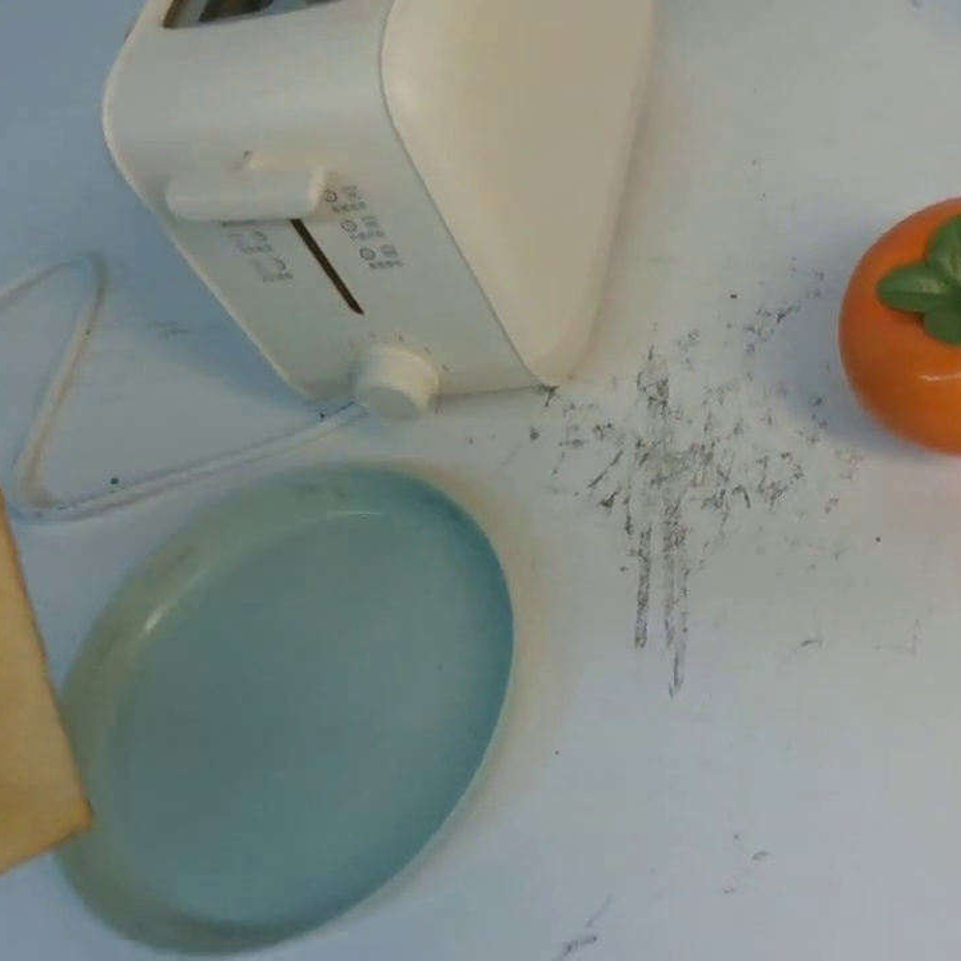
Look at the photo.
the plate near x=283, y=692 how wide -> About 18.9 cm.
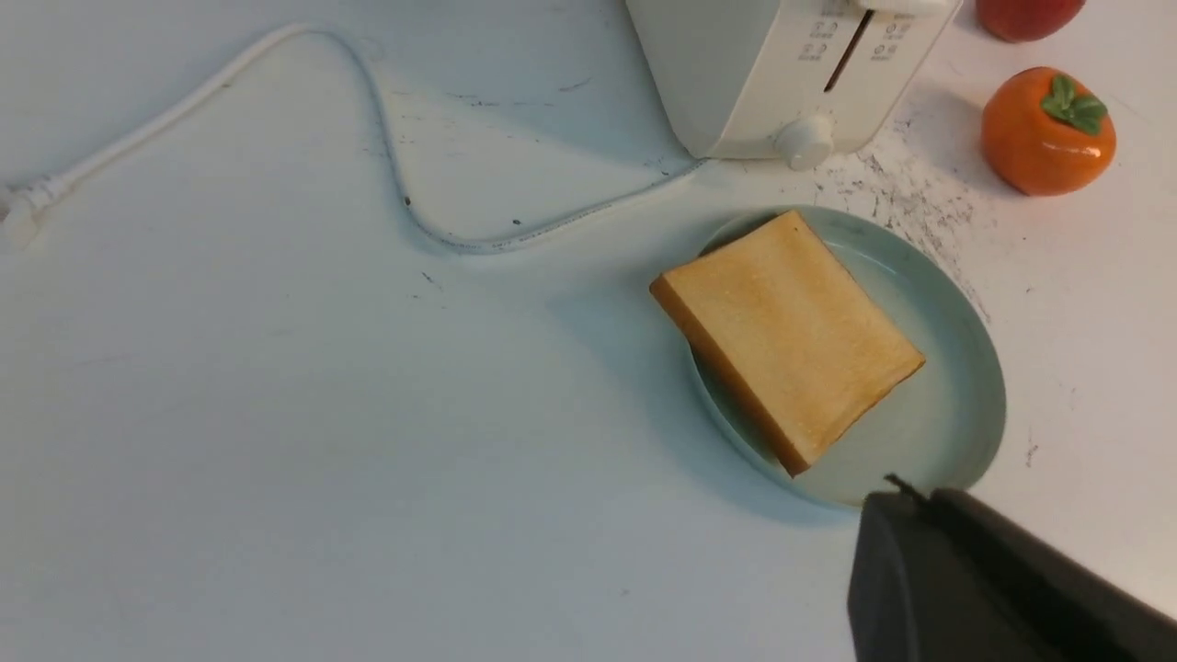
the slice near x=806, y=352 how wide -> About 11.0 cm.
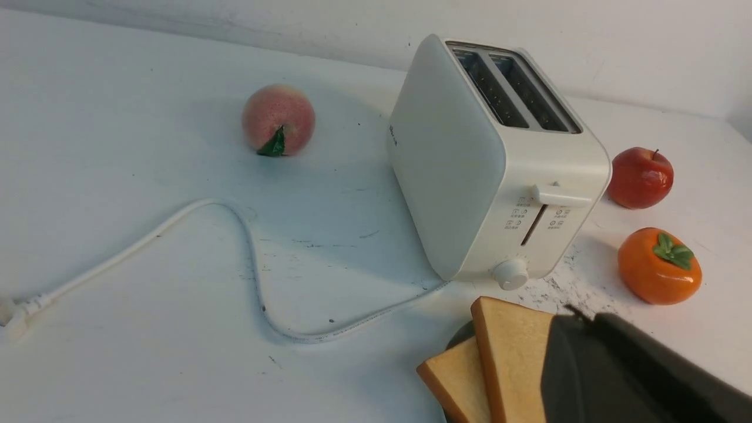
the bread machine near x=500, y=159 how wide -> About 24.7 cm.
